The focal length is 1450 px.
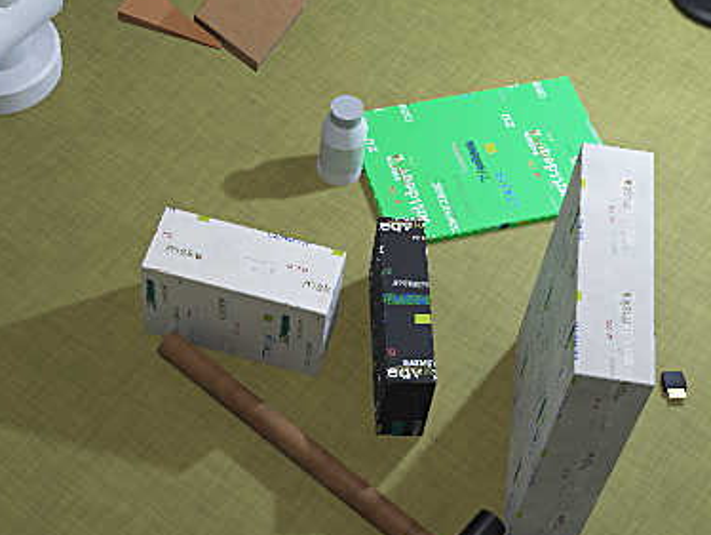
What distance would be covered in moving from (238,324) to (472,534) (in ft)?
0.853

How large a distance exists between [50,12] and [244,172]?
238mm

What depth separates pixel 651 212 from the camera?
1.048 meters

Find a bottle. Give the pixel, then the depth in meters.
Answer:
(343, 141), 1.335 meters

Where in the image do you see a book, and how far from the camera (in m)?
[478,157], 1.411 m

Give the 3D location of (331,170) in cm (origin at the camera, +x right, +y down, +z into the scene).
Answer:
(-2.3, -9.2, 137.0)

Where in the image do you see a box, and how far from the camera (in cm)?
[242, 290], 118.5 cm

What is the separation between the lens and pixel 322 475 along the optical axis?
46.51 inches

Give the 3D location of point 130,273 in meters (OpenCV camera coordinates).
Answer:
(-0.203, 0.005, 1.305)

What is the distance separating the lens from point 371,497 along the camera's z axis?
3.834 feet

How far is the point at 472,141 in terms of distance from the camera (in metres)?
1.421

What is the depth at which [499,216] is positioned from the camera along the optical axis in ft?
4.496

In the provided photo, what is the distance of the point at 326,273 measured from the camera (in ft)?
3.945

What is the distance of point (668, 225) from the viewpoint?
1394mm

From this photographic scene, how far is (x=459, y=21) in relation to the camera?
1.529 meters
